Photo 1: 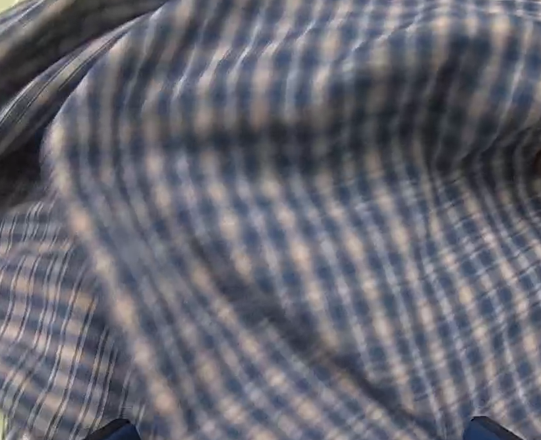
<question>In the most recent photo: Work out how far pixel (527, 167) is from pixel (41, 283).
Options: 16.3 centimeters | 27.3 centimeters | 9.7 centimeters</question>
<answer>16.3 centimeters</answer>
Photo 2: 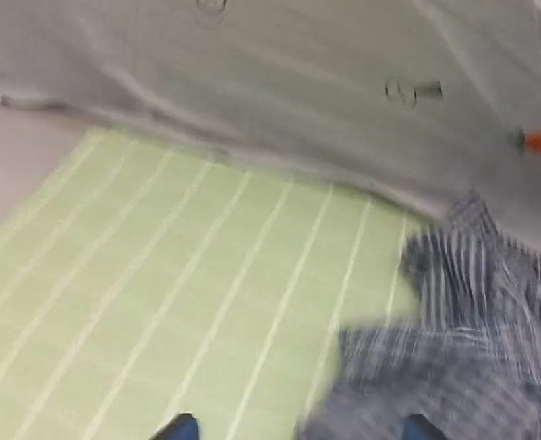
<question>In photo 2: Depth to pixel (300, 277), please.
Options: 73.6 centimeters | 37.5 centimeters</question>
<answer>37.5 centimeters</answer>
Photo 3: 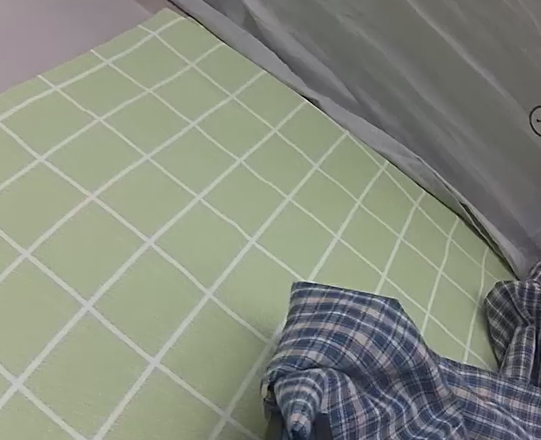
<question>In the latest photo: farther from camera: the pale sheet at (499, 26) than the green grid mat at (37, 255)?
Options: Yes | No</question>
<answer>Yes</answer>
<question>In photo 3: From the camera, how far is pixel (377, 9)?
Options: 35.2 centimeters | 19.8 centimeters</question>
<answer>35.2 centimeters</answer>
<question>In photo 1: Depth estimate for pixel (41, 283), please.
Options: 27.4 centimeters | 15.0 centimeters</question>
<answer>15.0 centimeters</answer>
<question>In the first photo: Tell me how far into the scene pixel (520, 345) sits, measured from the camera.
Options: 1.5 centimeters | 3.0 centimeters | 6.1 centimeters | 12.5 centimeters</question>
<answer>12.5 centimeters</answer>
